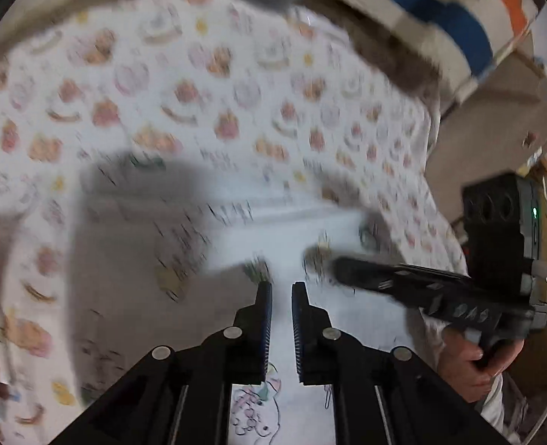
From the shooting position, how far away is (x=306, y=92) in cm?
26.4

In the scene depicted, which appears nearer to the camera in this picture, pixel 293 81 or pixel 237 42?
pixel 237 42

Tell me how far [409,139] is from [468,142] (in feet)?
0.505

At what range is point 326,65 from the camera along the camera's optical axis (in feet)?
0.809

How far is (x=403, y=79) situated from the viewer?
0.344 metres

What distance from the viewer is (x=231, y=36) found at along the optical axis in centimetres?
17.9

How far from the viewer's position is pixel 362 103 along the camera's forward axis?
1.020 feet

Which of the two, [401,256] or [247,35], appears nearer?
[247,35]

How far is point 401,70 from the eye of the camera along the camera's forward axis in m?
0.339

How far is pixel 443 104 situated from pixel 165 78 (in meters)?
0.563

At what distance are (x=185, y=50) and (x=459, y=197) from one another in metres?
0.569

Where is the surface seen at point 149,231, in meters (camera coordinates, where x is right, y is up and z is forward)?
(-0.090, -0.006, 0.152)

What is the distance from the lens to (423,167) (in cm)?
45.0

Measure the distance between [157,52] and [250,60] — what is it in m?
0.101

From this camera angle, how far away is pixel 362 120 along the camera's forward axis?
33.2 centimetres

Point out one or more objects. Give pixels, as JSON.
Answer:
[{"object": "bed", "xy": [205, 89]}, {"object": "pants", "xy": [281, 241]}, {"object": "bedsheet", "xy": [243, 100]}]

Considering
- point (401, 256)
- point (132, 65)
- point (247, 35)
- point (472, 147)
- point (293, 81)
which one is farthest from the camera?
point (472, 147)

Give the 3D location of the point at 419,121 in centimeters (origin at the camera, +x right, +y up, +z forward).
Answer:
(31.5, 22.3, 39.7)
